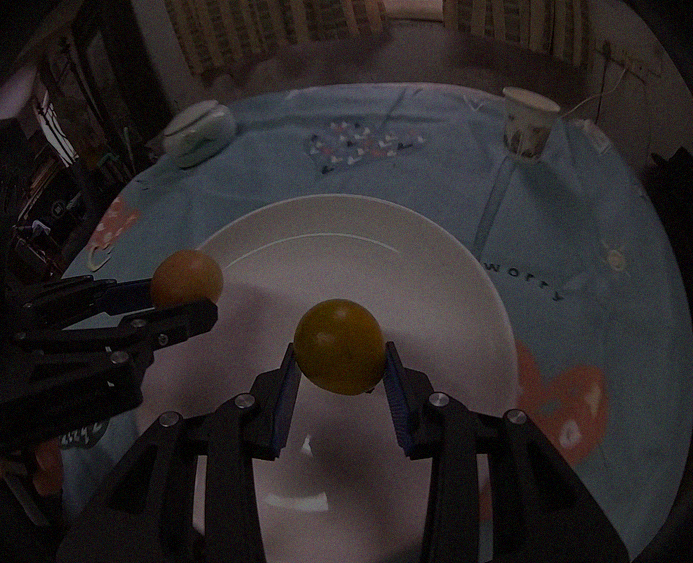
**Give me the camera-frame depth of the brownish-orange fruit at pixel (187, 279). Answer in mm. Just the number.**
120

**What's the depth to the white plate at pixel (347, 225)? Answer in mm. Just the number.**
199

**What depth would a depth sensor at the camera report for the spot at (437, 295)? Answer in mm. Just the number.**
163

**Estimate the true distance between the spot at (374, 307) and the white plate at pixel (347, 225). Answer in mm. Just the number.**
67

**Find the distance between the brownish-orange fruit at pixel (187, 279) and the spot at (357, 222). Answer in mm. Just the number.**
126

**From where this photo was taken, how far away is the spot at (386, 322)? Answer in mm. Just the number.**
169

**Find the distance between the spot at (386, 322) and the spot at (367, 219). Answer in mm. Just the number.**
77

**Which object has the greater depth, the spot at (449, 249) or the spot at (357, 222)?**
spot at (357, 222)

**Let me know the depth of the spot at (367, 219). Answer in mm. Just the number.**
193

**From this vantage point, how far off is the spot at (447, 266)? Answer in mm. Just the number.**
161

